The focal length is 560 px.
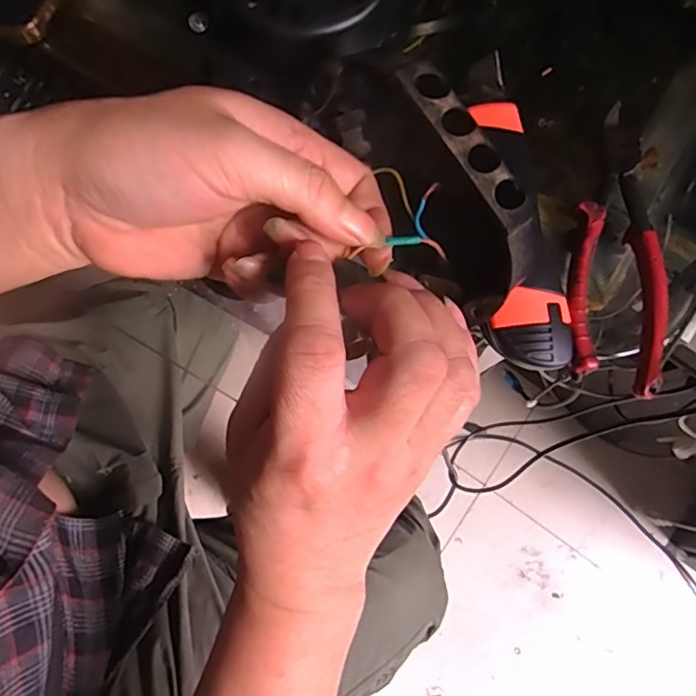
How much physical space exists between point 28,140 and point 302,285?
11.5cm

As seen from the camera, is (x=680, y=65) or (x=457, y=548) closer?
(x=680, y=65)

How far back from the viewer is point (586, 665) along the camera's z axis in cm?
109.3

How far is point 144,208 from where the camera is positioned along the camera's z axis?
20.6cm

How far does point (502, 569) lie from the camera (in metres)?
1.08

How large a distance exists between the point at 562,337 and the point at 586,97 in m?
0.15

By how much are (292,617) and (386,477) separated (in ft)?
0.28

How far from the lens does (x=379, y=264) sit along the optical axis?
237 millimetres

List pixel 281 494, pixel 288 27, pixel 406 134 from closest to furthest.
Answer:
pixel 281 494 < pixel 288 27 < pixel 406 134

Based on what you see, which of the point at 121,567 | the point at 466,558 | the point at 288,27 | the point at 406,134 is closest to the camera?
the point at 288,27

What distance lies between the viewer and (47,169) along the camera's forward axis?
20.6 cm

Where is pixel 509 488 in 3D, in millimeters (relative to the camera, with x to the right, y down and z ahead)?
(325, 283, 1122)

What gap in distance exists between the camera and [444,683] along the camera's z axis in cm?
103.9

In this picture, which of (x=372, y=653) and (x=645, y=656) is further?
(x=645, y=656)

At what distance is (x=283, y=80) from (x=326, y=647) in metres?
0.27

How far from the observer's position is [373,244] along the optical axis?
0.757ft

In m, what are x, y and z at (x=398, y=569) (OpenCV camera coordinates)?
(0.043, 0.190, 0.478)

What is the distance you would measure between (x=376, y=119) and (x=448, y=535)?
0.95m

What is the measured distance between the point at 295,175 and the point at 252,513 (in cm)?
13.5

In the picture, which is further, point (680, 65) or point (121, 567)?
point (121, 567)

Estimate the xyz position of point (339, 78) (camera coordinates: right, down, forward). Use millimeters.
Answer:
(-4, -115, 238)

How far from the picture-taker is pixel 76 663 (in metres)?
0.36

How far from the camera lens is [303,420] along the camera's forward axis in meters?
0.20
